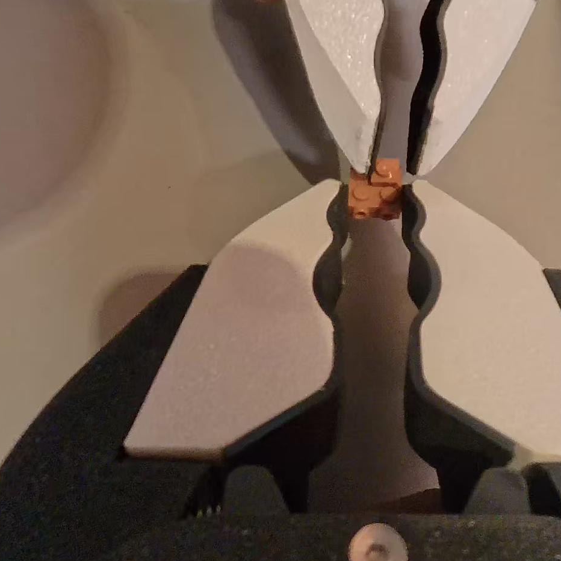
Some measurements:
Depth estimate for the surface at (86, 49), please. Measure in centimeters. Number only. 18.6
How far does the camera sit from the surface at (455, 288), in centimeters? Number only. 8.6
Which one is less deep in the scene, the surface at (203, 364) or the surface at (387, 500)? surface at (203, 364)
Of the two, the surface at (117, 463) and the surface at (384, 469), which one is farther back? surface at (384, 469)
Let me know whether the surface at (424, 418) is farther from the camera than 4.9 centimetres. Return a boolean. True
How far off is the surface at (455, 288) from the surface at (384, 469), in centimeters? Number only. 8.2
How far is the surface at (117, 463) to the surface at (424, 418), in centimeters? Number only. 4.1
